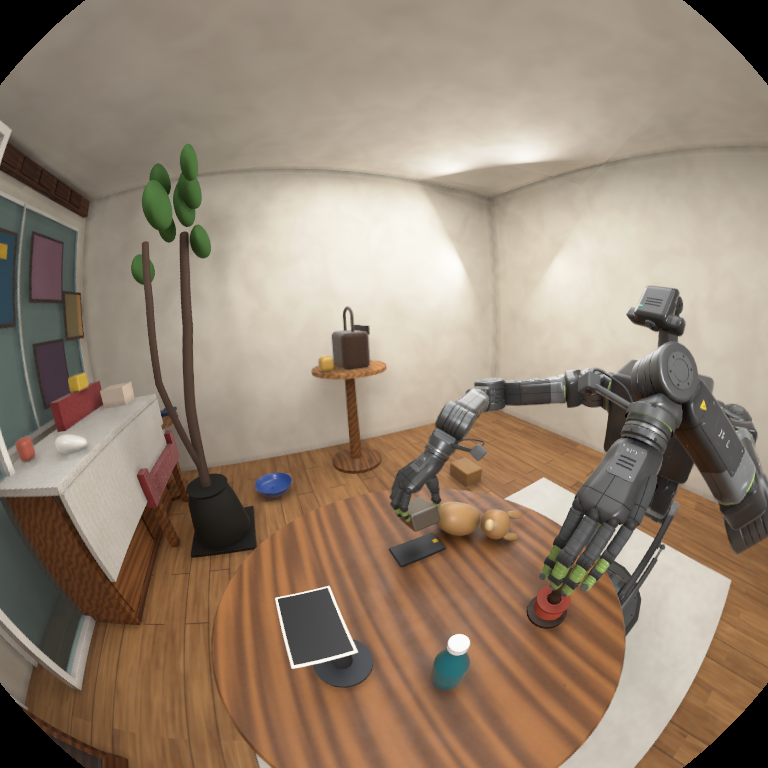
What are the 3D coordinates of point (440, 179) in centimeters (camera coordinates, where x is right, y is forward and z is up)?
(59.4, 252.5, 214.8)

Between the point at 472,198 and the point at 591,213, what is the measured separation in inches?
57.57

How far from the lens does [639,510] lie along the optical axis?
0.178m

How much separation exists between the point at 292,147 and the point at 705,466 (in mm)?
2730

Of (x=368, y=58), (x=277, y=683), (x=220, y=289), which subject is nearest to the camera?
(x=277, y=683)

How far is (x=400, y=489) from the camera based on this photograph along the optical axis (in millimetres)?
587

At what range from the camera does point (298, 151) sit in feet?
5.886

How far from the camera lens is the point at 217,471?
231.3 centimetres

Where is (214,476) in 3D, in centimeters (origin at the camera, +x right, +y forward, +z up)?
(-106.6, 157.0, -58.2)

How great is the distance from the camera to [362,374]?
206.2 cm

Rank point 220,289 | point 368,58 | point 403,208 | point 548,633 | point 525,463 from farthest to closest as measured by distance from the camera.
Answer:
point 403,208 > point 525,463 > point 220,289 > point 368,58 > point 548,633

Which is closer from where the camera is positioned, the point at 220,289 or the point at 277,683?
the point at 277,683

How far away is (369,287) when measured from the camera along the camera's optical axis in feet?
8.705

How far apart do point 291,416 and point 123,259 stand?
7.151 ft

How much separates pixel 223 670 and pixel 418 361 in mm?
2923

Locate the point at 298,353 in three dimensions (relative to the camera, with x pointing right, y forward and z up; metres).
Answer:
(-0.760, 2.523, 0.271)

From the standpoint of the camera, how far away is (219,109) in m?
1.018

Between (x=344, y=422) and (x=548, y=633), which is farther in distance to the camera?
(x=344, y=422)

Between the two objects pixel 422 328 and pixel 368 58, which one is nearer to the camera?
pixel 368 58

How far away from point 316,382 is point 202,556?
1.763 meters

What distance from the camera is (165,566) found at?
1.166 m

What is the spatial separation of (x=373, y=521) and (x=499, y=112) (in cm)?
241.0

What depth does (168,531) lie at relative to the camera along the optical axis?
1311mm
